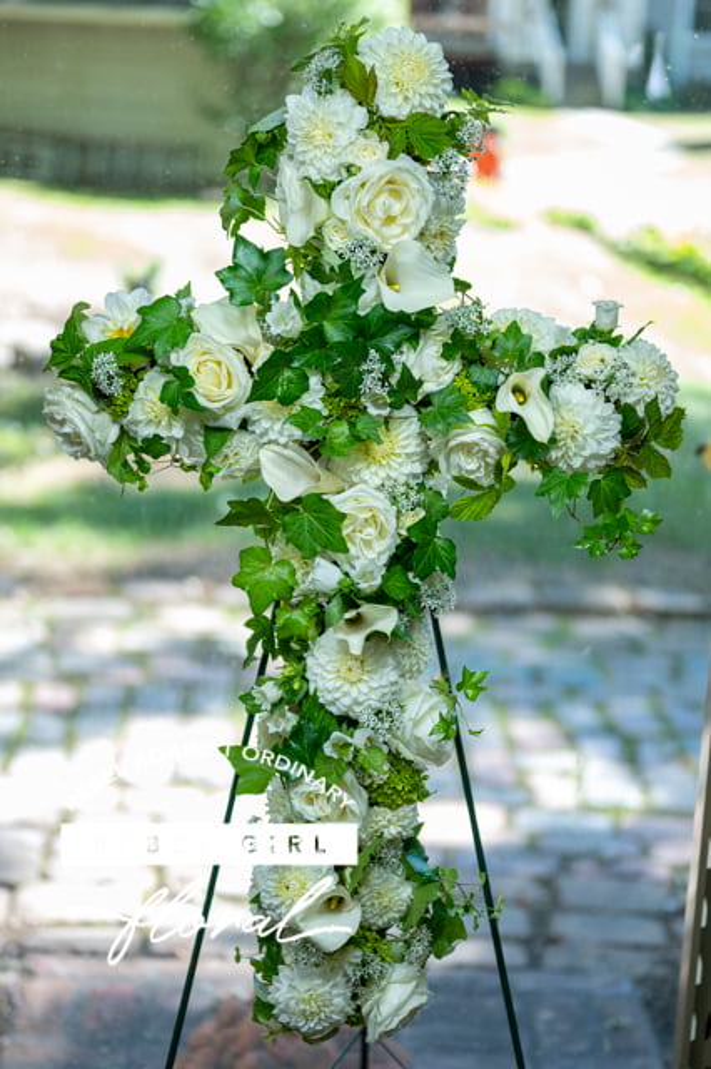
* **the green ivy leaf at [254, 273] width estimate:** 0.05 metres
* **the white rose at [366, 531] tip-to-tip length:** 0.08 metres
* **the white calla lily at [294, 473] grip opening:** 0.04 metres
* **the white calla lily at [294, 473] distance from the white rose at [366, 531]:** 0.07 metres
